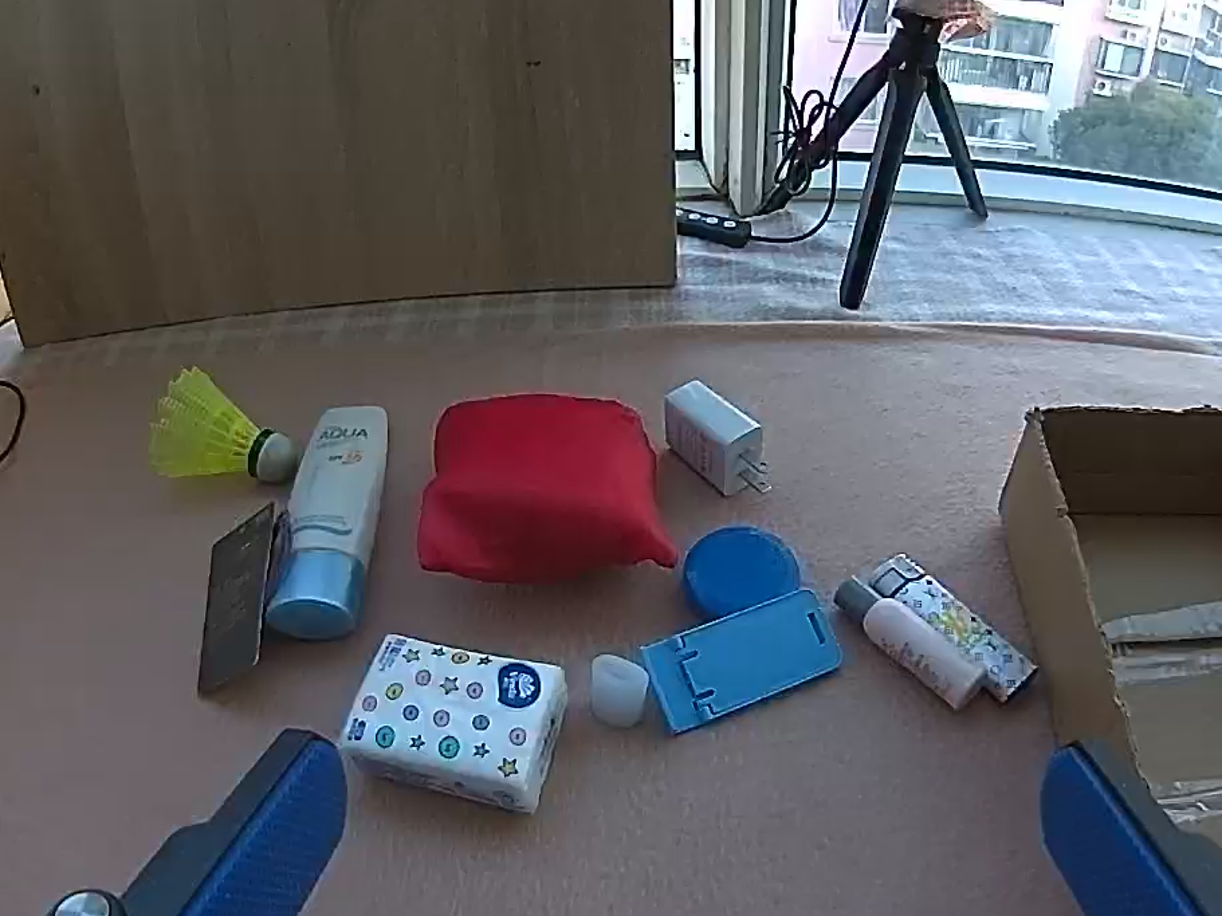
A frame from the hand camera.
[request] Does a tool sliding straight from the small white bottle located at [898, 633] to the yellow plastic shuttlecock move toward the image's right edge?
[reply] no
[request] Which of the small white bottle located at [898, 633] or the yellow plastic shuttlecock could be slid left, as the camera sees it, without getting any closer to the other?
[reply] the yellow plastic shuttlecock
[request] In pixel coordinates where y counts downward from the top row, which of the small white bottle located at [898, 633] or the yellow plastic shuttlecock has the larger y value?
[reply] the small white bottle
